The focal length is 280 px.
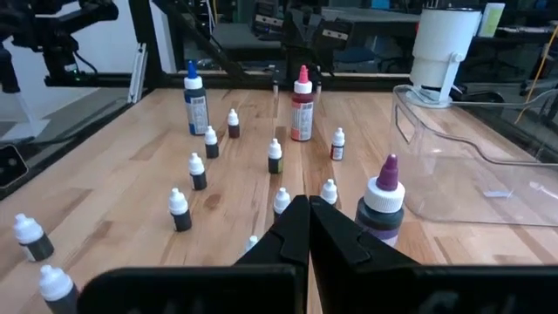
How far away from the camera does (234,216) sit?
0.30 metres

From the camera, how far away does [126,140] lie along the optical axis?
429 millimetres

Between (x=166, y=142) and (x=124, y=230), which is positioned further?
(x=166, y=142)

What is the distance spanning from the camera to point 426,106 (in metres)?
0.59

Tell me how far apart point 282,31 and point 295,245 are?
49.9 centimetres

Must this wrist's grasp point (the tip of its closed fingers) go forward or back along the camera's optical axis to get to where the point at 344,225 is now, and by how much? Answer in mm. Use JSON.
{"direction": "back", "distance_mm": 32}

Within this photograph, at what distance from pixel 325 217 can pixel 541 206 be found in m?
0.38

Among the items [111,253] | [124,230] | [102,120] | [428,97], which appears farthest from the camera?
[428,97]

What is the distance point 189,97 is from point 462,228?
40.4 centimetres

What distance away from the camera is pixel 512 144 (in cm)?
45.8

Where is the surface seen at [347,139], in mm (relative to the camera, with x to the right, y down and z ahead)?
(106, -29, 451)

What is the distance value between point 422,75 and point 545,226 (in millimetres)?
408

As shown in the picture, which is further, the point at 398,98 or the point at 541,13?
the point at 541,13

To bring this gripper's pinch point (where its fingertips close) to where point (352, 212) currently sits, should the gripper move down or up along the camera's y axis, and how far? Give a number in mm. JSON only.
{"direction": "down", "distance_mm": 41}

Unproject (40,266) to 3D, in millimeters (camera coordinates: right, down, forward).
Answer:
(-205, 92, 237)

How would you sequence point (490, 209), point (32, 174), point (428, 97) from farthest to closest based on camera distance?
point (428, 97) > point (32, 174) > point (490, 209)

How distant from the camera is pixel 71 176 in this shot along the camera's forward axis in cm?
34.7

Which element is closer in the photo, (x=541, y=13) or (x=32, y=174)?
(x=32, y=174)

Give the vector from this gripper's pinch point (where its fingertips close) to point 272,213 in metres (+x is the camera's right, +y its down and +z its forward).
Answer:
(-0.020, 0.041, 0.196)

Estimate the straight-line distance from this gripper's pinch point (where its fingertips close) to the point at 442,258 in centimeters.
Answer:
21.6

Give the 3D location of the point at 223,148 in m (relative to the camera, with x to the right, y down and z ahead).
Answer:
(-0.085, -0.014, 0.417)

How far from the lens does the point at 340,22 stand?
50.7 centimetres

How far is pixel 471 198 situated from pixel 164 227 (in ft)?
1.14

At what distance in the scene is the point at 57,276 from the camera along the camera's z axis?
201mm

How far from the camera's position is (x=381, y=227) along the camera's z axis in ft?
0.68

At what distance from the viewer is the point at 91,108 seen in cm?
57.4

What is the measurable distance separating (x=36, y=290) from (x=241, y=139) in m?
0.29
